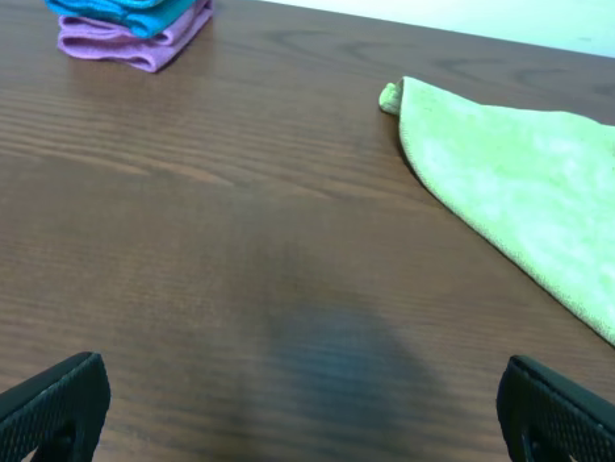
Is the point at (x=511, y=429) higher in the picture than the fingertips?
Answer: no
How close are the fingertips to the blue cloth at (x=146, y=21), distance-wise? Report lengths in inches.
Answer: 14.8
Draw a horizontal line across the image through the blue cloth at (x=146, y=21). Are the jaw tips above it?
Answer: no
